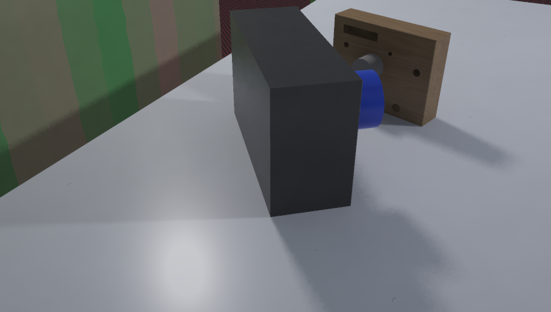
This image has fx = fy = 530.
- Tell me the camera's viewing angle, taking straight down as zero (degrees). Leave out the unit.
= 58
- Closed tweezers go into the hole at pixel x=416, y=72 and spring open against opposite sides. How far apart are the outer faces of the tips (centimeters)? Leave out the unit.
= 0.7
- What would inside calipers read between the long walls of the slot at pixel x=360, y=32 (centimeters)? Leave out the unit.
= 0.9
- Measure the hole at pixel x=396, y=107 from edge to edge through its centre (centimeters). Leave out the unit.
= 0.9
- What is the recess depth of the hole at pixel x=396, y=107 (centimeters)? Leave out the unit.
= 0.4
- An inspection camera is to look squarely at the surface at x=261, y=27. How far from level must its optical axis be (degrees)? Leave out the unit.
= 90
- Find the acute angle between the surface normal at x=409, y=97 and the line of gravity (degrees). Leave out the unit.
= 90
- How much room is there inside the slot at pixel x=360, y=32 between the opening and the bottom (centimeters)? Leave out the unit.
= 0.9
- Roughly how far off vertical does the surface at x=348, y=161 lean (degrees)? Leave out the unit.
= 0
